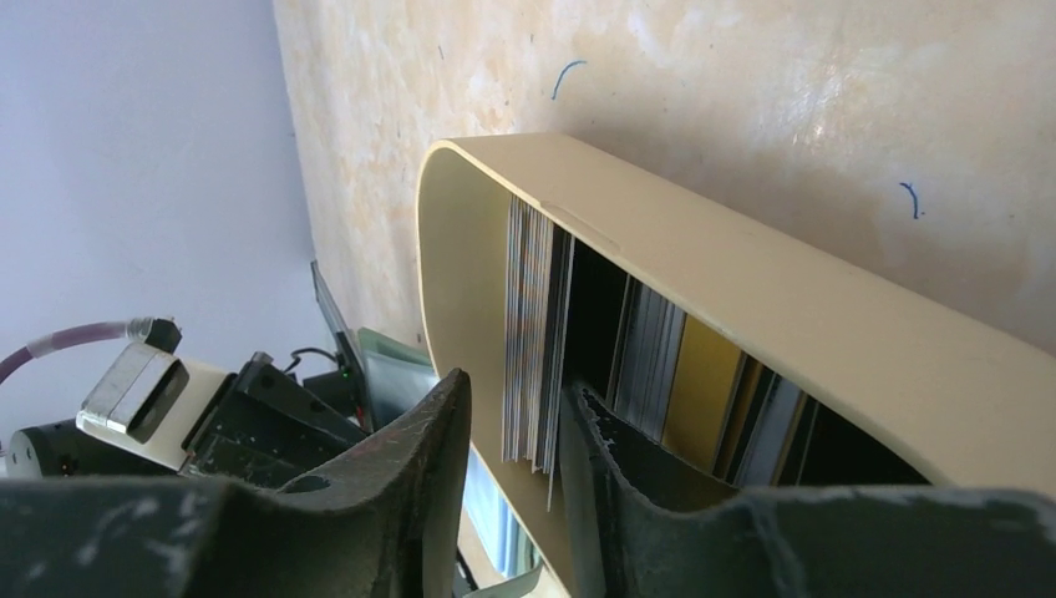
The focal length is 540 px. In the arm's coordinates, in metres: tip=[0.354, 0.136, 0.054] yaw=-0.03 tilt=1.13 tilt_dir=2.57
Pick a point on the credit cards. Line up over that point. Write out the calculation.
Credit cards: pixel (528, 329)
Going straight down, the gripper lands at: (540, 369)
Gap right in the picture ~ -0.008 m
Gap up in the picture ~ 0.010 m
Picture right, in the arm's axes = (cos(yaw), sin(yaw)) = (cos(-0.03), sin(-0.03)) = (1.000, -0.030)
Picture up, in the arm's axes = (-sin(yaw), cos(yaw)) = (0.030, 1.000)
Move = gap right * picture right + gap up * picture up = -0.008 * (1.000, -0.030) + 0.010 * (0.030, 1.000) = (-0.008, 0.010) m
Goal = tip + move = (0.354, 0.136) + (-0.008, 0.010) = (0.346, 0.146) m
Distance to move = sqrt((-0.008)**2 + 0.010**2) = 0.013 m
Lined up before the move (within 0.02 m)? 0.013 < 0.02, so yes
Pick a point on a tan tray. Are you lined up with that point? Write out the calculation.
Tan tray: pixel (772, 300)
Going straight down, the gripper lands at: (540, 369)
Gap right in the picture ~ 0.069 m
Gap up in the picture ~ 0.046 m
Picture right, in the arm's axes = (cos(yaw), sin(yaw)) = (cos(-0.03), sin(-0.03)) = (1.000, -0.030)
Picture up, in the arm's axes = (-sin(yaw), cos(yaw)) = (0.030, 1.000)
Move = gap right * picture right + gap up * picture up = 0.069 * (1.000, -0.030) + 0.046 * (0.030, 1.000) = (0.070, 0.044) m
Goal = tip + move = (0.354, 0.136) + (0.070, 0.044) = (0.424, 0.180) m
Distance to move = sqrt(0.070**2 + 0.044**2) = 0.083 m
Lined up (within 0.02 m)? 0.083 >= 0.02, so no
